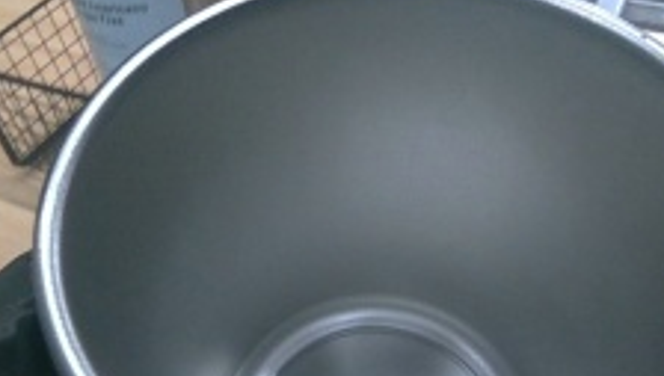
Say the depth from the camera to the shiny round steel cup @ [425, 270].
0.122 metres.
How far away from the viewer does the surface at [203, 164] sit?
0.096 metres.
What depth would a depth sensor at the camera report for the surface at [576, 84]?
0.093 metres.
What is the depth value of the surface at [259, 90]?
0.098 metres.
